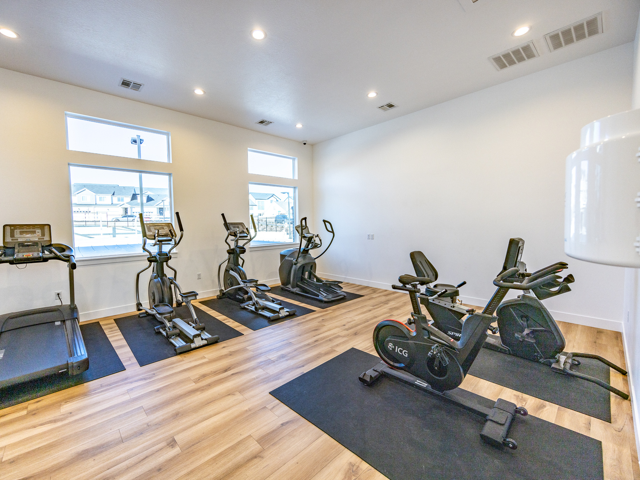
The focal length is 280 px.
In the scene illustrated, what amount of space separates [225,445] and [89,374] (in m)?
1.79

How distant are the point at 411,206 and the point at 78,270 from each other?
222 inches

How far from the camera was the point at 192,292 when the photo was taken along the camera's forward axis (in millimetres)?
3571

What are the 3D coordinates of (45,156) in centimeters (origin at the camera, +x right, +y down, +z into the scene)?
(-379, -114, 364)

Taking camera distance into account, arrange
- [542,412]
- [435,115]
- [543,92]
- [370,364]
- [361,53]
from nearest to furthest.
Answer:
[542,412]
[370,364]
[361,53]
[543,92]
[435,115]

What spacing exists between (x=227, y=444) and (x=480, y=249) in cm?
446

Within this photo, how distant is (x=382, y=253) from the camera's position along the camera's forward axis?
6022 millimetres

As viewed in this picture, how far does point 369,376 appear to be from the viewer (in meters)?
2.49

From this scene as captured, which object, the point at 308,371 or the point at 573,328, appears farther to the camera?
the point at 573,328

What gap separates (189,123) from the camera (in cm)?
504

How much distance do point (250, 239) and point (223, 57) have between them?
2869 mm

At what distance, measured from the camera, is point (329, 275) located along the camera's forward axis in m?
7.20

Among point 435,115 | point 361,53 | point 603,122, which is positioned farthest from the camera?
point 435,115

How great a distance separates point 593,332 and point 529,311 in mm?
1639

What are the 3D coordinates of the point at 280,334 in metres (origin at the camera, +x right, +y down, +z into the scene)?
(-0.52, 1.21, 3.58)

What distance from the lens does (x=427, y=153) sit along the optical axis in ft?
17.3

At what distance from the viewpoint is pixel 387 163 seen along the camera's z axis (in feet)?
19.2

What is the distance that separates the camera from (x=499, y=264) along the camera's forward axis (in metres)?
4.51

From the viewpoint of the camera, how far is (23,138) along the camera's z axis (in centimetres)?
348

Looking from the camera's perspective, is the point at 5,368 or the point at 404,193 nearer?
the point at 5,368

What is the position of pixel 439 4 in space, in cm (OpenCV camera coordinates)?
(111, -222, 272)

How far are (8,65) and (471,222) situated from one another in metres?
6.81

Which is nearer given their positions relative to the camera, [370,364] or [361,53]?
[370,364]
